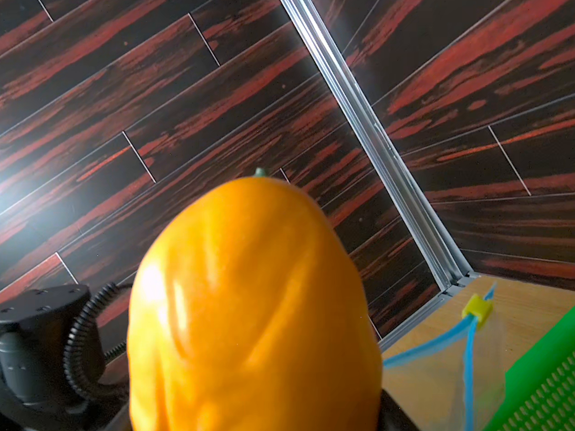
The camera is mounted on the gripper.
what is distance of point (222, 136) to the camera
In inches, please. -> I'd estimate 24.7 inches.
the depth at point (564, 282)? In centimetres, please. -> About 51.3 centimetres.
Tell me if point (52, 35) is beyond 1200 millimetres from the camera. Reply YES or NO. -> NO
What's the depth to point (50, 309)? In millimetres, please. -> About 163 millimetres.
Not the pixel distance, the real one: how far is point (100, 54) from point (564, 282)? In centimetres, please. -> ~87.6 centimetres
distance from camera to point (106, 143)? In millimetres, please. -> About 576 millimetres.
